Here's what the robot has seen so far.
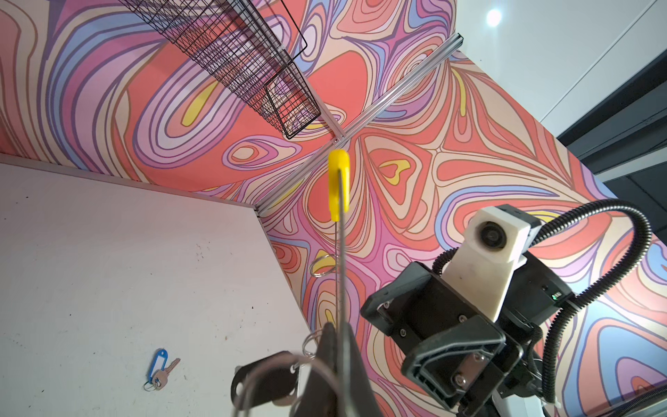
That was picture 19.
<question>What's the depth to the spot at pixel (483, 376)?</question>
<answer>172 millimetres</answer>
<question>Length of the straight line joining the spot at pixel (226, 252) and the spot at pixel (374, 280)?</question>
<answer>486 millimetres</answer>
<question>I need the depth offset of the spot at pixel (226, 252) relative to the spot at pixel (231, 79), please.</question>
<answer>163 millimetres</answer>
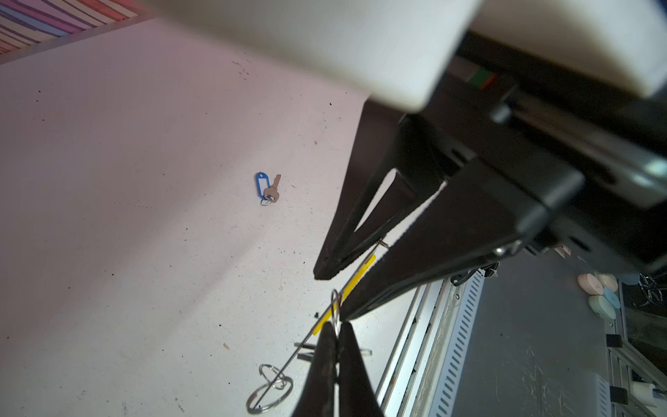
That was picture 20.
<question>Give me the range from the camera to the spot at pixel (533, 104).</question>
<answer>61 millimetres</answer>
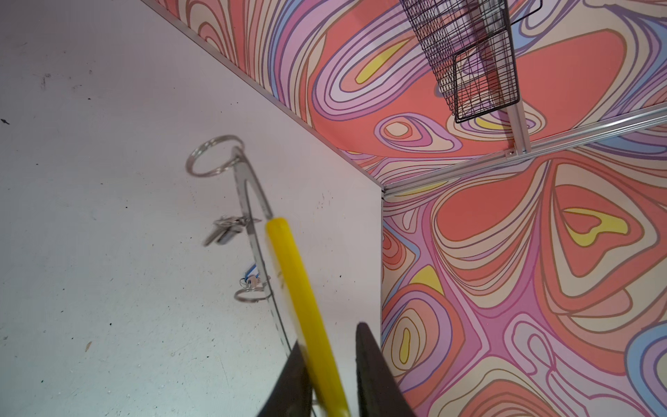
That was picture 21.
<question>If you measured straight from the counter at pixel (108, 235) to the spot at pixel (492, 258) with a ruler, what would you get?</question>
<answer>829 millimetres</answer>
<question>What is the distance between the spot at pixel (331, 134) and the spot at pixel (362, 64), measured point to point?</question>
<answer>233 millimetres</answer>
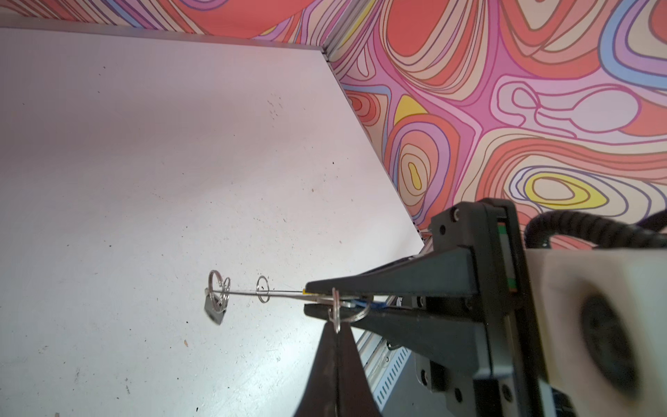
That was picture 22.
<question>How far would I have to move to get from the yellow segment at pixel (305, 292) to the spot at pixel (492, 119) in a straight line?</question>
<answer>703 millimetres</answer>
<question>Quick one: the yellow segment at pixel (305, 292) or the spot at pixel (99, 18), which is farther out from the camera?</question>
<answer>The spot at pixel (99, 18)</answer>
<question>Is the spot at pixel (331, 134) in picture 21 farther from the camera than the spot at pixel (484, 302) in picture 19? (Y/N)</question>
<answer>Y</answer>
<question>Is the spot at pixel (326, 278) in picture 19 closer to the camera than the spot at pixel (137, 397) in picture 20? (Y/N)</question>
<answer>N</answer>
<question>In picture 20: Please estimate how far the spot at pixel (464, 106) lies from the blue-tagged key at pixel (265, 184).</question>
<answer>380 millimetres</answer>
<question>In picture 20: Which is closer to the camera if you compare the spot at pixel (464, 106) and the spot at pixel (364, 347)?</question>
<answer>The spot at pixel (464, 106)</answer>
